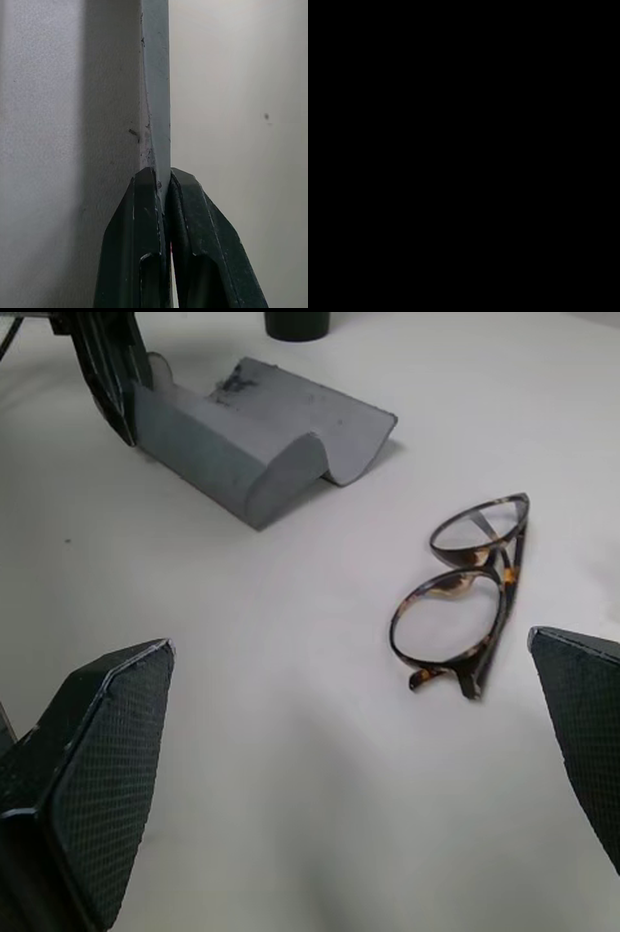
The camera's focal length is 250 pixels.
[request] camera to the spot at pixel <117, 147> distance pls
Give it in cm. Number only.
[reply] 10.8
[request] how far away is the spot at pixel <63, 278> from the camera in this shot
Give it in cm. Number only.
[reply] 9.6
[request] How far is the case near <156, 95> located from the spot at pixel <245, 95>? Give it in cm. Number only.
[reply] 7.6
[request] How distant is the spot at pixel <151, 257> from the spot at pixel <63, 278>? Give it in cm. Number only.
[reply] 5.7
[request] Which one is more distant from the lens: the case near <156, 95> or the spot at pixel <116, 186>?
[reply] spot at pixel <116, 186>
[request] How far does the camera sit from the spot at pixel <209, 112>? Give it in cm. Number only.
[reply] 13.1
[request] How far from the camera would you say the spot at pixel <151, 257> is? Give it in cm. Number only.
[reply] 5.8
